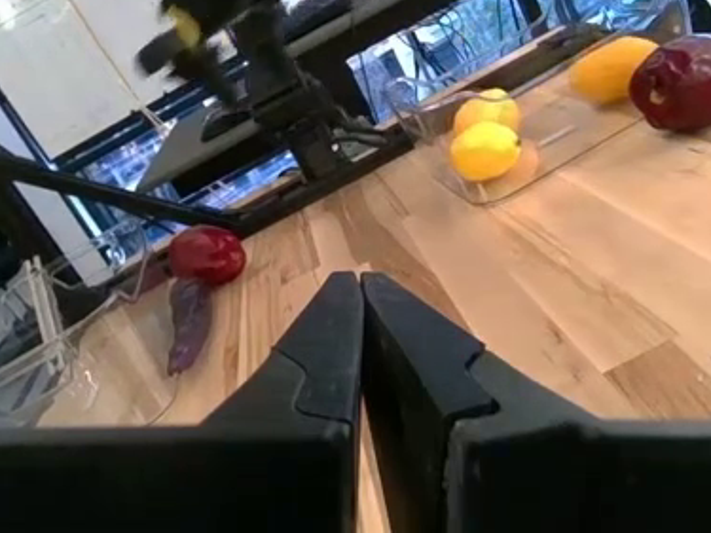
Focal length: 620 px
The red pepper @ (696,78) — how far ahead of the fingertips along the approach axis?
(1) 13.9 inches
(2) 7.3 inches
(1) 13.9 inches
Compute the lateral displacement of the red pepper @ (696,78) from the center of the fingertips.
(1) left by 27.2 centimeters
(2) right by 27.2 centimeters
(2) right by 27.2 centimeters
